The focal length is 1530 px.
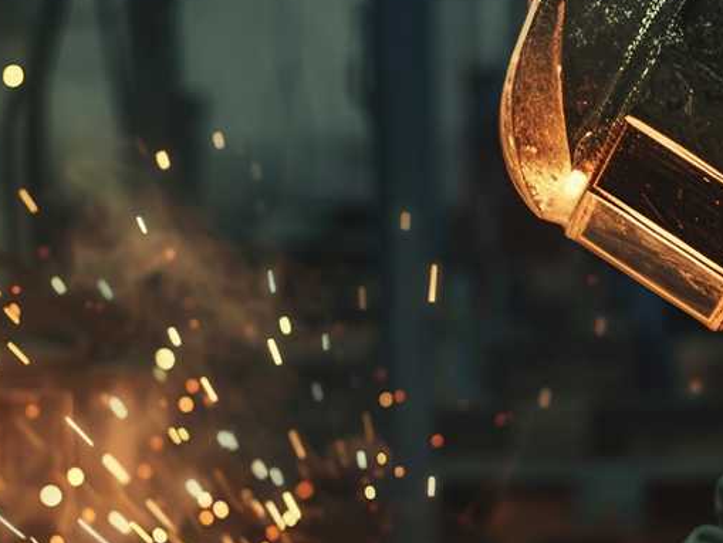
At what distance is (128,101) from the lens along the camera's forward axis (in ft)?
25.2

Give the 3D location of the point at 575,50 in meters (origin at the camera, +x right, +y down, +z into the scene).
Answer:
(0.24, -0.24, 1.70)

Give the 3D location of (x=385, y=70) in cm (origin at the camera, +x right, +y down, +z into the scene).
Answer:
(8, -64, 487)

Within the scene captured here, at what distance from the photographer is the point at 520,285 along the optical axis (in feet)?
22.0

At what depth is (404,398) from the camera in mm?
4818

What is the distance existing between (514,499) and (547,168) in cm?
407

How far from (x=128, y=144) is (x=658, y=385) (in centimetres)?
309

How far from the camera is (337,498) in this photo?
5132mm

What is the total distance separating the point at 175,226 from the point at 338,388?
3.29 feet

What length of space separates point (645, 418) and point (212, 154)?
3.40 metres

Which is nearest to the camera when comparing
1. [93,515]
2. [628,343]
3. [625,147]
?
[625,147]

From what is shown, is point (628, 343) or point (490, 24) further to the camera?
point (490, 24)

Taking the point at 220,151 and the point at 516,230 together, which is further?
the point at 220,151

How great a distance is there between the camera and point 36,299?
514cm

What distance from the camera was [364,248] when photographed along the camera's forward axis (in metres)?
7.49

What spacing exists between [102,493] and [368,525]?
3.32ft

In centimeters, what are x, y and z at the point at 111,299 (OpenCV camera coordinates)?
(-81, 9, 493)

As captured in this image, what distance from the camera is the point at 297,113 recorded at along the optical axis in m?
8.40

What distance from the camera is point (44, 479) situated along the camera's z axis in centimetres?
391

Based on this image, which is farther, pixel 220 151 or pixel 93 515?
pixel 220 151

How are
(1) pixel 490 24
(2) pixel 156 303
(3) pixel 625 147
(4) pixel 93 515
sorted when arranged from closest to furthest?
(3) pixel 625 147, (4) pixel 93 515, (2) pixel 156 303, (1) pixel 490 24

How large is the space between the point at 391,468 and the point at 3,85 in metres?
4.00

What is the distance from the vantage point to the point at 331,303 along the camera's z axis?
21.9ft
